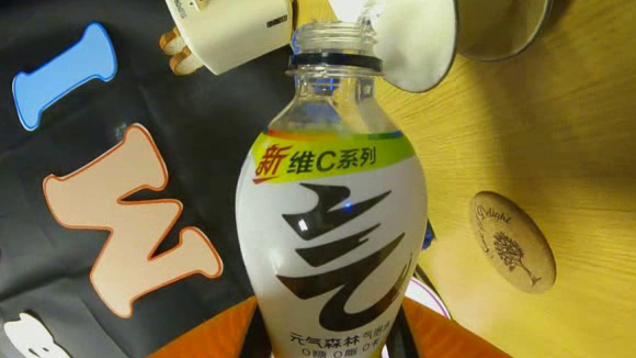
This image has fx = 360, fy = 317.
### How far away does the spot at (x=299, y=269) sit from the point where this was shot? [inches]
3.5

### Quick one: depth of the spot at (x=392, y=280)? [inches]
3.7

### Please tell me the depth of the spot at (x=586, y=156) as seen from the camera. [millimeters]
124

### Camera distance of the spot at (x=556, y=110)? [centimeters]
12.9

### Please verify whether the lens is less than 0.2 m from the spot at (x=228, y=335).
yep

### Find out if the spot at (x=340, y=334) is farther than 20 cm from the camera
nope

